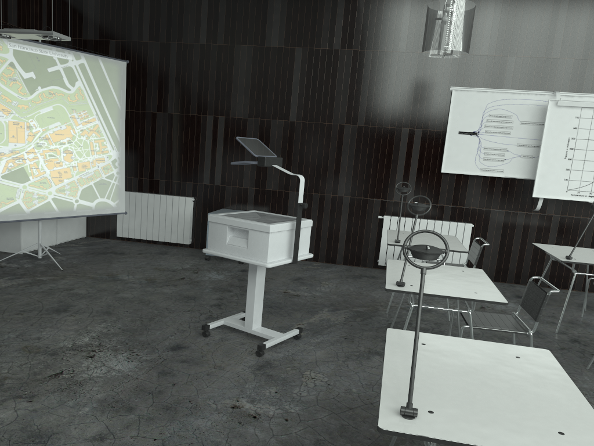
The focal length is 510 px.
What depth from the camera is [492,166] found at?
19.7 feet

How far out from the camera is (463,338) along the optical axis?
2297mm

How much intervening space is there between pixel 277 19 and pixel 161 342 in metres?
4.33

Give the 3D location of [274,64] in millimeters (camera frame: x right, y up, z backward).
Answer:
(-284, 1968, -6381)

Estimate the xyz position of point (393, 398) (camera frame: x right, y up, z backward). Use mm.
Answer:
(316, -578, -1695)

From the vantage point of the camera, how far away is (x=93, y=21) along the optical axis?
265 inches

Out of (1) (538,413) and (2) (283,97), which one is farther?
(2) (283,97)

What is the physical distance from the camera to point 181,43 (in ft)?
21.5

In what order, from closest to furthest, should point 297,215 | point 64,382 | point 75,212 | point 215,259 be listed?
1. point 64,382
2. point 297,215
3. point 75,212
4. point 215,259

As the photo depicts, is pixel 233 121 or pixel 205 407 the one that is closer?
pixel 205 407

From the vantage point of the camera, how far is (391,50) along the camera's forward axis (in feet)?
20.1

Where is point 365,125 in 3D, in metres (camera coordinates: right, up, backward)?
(0.83, 1.18, -6.26)

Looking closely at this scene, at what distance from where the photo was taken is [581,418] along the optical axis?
5.43 ft

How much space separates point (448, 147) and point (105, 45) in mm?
4575

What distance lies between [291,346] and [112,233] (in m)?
4.21

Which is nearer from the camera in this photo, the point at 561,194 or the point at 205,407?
the point at 205,407

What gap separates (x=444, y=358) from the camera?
206 centimetres

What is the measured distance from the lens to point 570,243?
237 inches

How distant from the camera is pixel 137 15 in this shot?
6633mm

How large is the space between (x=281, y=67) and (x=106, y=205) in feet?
8.85

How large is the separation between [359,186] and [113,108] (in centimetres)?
306

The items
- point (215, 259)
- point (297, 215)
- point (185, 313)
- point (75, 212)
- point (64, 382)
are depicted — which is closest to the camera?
point (64, 382)

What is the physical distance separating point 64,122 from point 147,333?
113 inches
